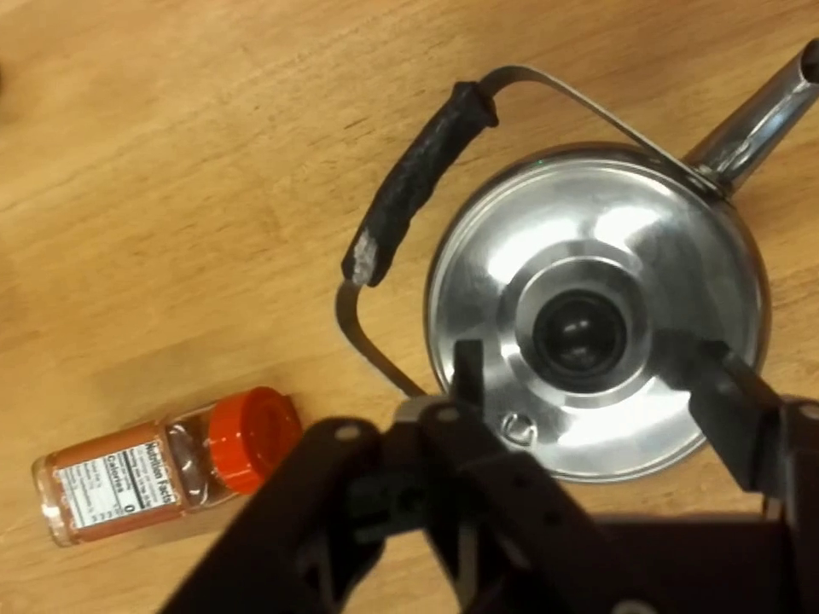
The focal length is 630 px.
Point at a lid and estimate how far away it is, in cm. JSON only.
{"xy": [253, 436], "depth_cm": 25.7}
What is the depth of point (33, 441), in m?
0.321
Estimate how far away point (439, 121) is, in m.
0.199
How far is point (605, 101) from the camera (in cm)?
25.1
